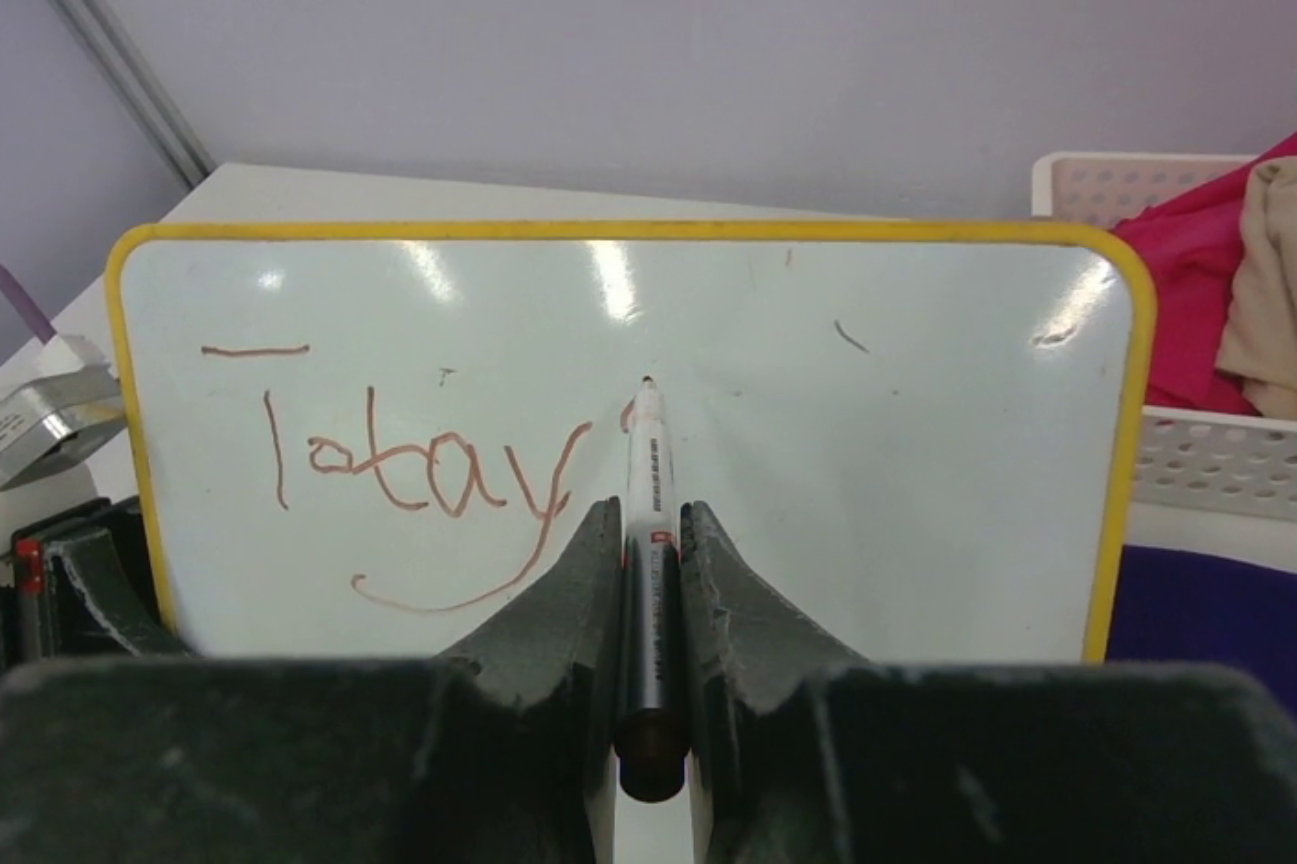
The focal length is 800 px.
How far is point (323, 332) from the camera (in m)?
0.278
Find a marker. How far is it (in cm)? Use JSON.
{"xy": [652, 697], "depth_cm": 9.5}
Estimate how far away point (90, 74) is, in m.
0.732
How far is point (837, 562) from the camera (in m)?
0.251
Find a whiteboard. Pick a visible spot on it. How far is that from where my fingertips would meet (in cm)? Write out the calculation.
Where the fingertips would meet: pixel (653, 516), depth ≈ 15.0 cm
Whiteboard: pixel (382, 373), depth ≈ 27.6 cm
Forward = object depth - fingertip depth = 27.6 - 15.0 = 12.6 cm
Right of the fingertips ≈ -9.6 cm
Down from the fingertips ≈ -3.5 cm
Total distance = sqrt(forward^2 + right^2 + down^2) = sqrt(12.6^2 + (-9.6)^2 + (-3.5)^2) = 16.2 cm
